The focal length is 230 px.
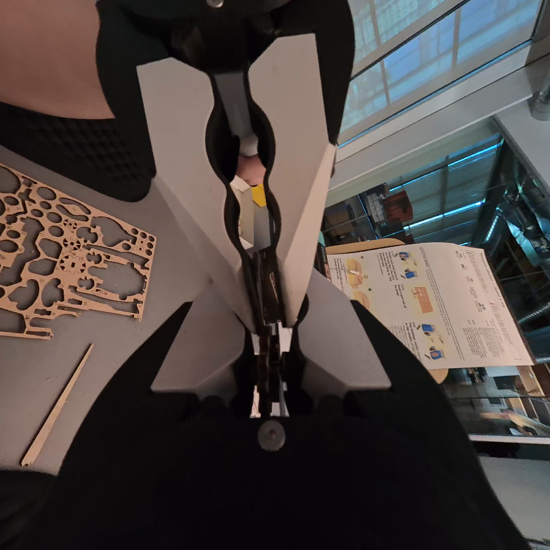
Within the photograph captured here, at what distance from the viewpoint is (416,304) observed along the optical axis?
506 mm

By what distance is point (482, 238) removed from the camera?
4.956 meters

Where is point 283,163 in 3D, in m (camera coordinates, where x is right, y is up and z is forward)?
(0.003, 0.037, 0.076)

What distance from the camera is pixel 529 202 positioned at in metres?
3.016

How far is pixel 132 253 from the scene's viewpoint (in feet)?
1.055

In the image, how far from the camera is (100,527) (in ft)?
0.127

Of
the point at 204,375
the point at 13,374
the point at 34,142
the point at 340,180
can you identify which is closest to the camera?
the point at 204,375

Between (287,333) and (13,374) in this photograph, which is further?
(287,333)

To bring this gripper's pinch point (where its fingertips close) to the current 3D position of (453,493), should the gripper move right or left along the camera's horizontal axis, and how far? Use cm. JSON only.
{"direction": "right", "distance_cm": 3.5}

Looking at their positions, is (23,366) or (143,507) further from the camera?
(23,366)

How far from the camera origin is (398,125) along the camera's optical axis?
3002 millimetres

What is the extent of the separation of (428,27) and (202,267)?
3362 millimetres

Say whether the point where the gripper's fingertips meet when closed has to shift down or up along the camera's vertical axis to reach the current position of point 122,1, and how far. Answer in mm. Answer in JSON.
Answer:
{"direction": "up", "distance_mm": 81}

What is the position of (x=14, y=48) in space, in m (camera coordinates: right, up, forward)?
(-0.209, 0.181, 0.185)

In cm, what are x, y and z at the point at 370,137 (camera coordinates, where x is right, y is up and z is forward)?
(128.9, 185.8, 311.5)

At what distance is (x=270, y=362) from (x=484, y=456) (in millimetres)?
5055

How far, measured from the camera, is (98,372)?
256 mm

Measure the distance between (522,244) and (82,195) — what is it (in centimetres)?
524.5

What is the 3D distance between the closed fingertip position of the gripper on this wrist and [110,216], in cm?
27.7

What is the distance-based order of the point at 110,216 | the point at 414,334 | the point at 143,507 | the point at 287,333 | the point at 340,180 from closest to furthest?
1. the point at 143,507
2. the point at 110,216
3. the point at 414,334
4. the point at 287,333
5. the point at 340,180

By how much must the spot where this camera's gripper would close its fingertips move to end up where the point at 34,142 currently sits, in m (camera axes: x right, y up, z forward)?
(-0.257, 0.129, 0.096)

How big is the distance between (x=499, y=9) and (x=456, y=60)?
0.396 meters

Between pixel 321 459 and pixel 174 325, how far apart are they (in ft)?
0.203

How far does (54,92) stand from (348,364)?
339 millimetres

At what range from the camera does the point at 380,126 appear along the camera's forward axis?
299.1 centimetres

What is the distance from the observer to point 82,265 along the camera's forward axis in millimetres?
267

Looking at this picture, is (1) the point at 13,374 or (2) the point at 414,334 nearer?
(1) the point at 13,374
